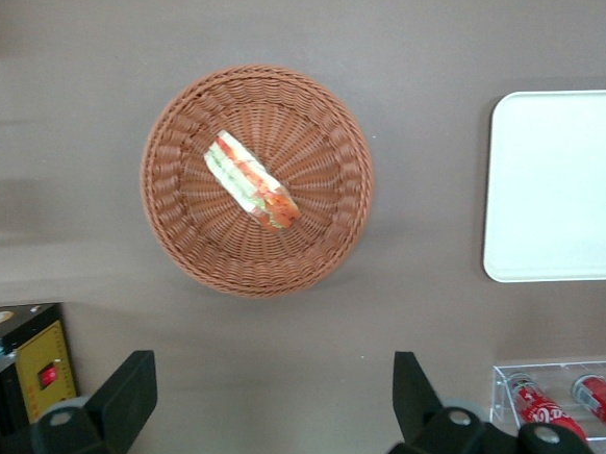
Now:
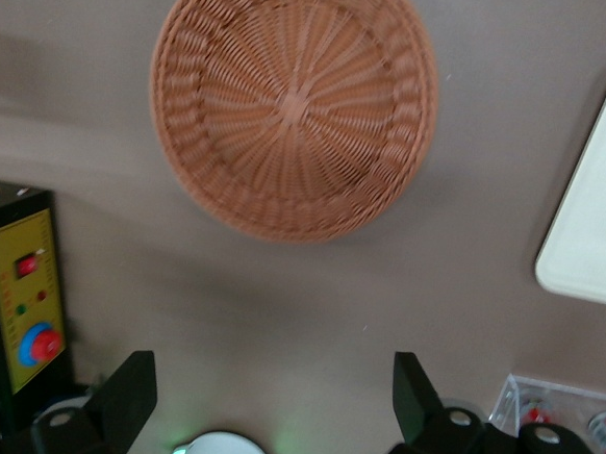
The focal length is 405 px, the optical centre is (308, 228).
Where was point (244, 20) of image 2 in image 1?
[207, 128]
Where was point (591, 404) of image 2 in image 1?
[569, 373]
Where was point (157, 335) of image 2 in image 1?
[175, 415]
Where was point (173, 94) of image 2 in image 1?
[161, 195]
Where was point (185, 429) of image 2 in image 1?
out of view
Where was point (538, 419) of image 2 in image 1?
[527, 396]
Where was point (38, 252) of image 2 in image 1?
[55, 361]
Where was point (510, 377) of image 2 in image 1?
[495, 368]
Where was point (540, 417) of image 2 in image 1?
[529, 394]
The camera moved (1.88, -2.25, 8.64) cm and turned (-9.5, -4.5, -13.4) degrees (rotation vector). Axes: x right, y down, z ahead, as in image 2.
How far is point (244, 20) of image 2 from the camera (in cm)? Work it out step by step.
Same point in image 1: (207, 128)
Lens distortion: small
Without the rotation = (207, 128) rotated by (9.5, 4.5, 13.4) degrees = (270, 37)
Shift in x = 270 - 244 = 26 px
Pixels from centre = 270 - 308 = -38 px
Depth = (focal length × move right - pixels from centre × move ahead) / shift = (405 × 1.88 - (-38) × 8.64) / 26 = (761.4 - (-328.32)) / 26 = 1089.72 / 26 = 41.9 cm
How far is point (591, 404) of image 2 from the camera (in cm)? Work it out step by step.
Same point in image 1: (569, 373)
Lens distortion: small
Without the rotation = (569, 373) rotated by (9.5, 4.5, 13.4) degrees = (566, 365)
Shift in y = 365 - 404 = -39 px
Pixels from centre = 365 - 228 = 137 px
Depth = (focal length × move down - pixels from centre × move ahead) / shift = (405 × (-2.25) - 137 × 8.64) / (-39) = (-911.25 - 1183.68) / (-39) = -2094.93 / (-39) = 53.7 cm
